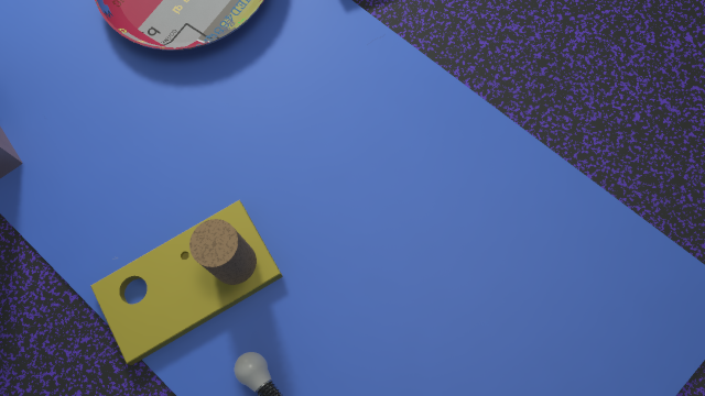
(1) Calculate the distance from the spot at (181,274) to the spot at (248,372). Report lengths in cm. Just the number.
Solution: 7.9
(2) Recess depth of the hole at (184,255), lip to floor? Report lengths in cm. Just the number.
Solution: 0.4
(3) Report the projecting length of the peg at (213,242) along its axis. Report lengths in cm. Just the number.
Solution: 4.7
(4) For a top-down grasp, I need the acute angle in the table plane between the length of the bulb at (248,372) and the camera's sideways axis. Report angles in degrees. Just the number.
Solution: 52
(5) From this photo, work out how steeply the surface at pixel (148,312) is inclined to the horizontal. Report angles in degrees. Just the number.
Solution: 0
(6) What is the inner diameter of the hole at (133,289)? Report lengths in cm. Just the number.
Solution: 1.8
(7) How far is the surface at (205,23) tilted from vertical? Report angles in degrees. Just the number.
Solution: 90
